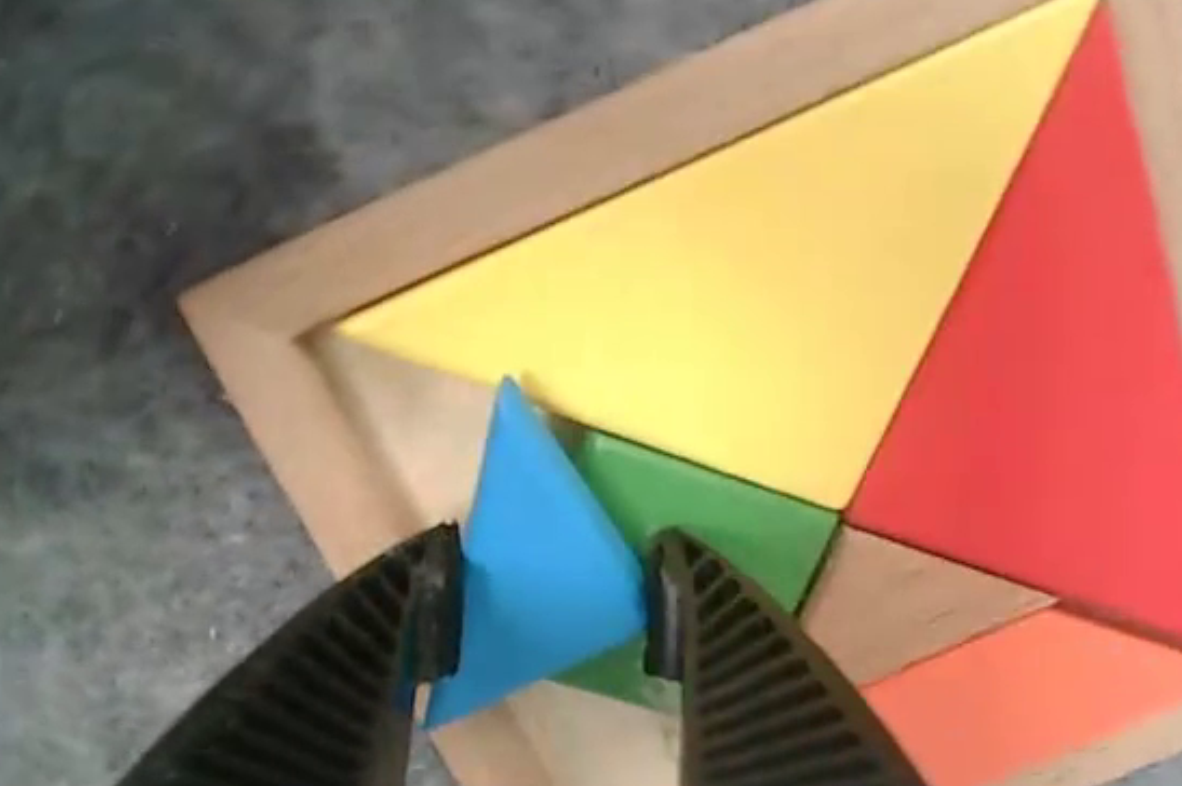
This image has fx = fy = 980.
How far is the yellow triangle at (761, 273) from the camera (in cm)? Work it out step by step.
True size ≈ 4.8 cm
Edge pixels: (708, 156), (856, 485)
Apparent size = sqrt((856 - 708)^2 + (485 - 156)^2) = 361 px
Distance = focal length * true size / apparent size = 980 * 4.8 / 361 = 13.0 cm
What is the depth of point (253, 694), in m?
0.092
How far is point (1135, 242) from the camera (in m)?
0.126
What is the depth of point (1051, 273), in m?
0.126
